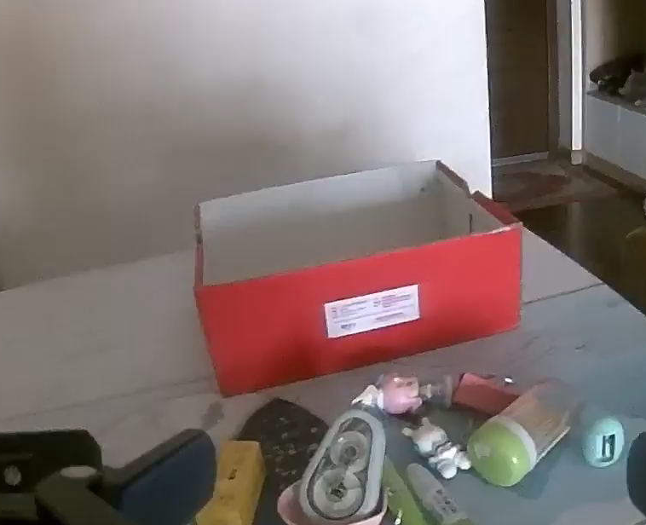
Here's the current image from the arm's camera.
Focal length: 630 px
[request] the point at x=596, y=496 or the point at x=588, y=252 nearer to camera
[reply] point at x=596, y=496
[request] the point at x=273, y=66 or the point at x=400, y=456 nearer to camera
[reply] point at x=400, y=456
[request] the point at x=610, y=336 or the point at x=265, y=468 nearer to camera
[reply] point at x=265, y=468
